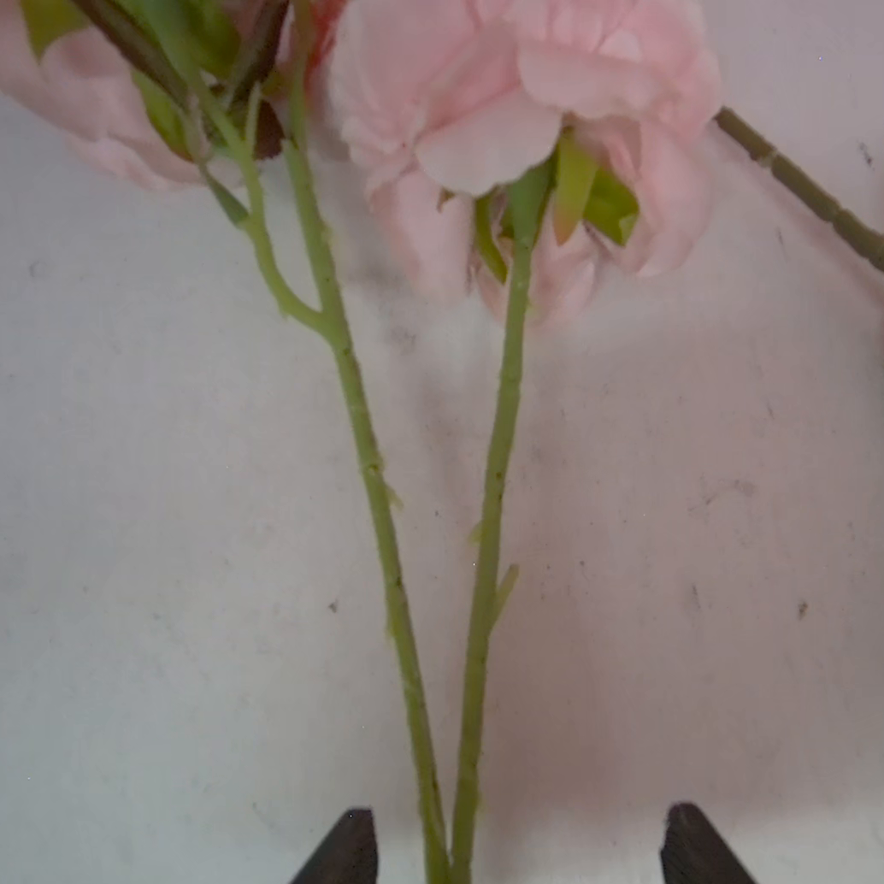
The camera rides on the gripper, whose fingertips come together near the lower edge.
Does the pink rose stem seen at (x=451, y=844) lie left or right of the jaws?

left

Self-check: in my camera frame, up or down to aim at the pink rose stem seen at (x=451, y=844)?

down

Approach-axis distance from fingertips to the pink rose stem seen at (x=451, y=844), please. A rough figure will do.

2 cm

